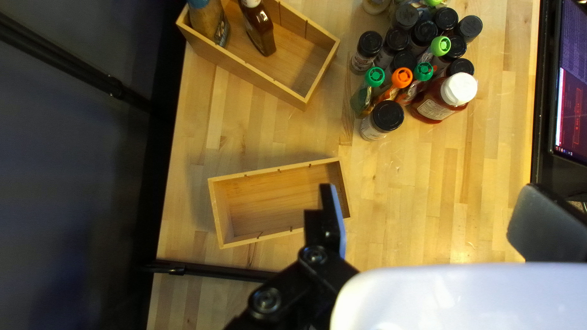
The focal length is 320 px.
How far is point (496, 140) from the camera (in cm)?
68.5
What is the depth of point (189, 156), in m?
0.686
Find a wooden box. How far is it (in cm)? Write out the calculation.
Pixel: (261, 198)
Edges: (213, 213), (345, 190)
Size in pixels = √((345 - 213)² + (213 - 190)²) = 134 px
Real size ≈ 26.2 cm
Distance = focal length · real size / size in pixels = 320 · 26.2 / 134 = 62.6 cm
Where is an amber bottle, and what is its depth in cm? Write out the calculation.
Pixel: (257, 20)
Edges: (246, 30), (272, 22)
Size in pixels = √((272 - 246)² + (30 - 22)²) = 27 px
Real size ≈ 5.2 cm
Distance = focal length · real size / size in pixels = 320 · 5.2 / 27 = 61.6 cm
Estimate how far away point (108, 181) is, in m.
0.727
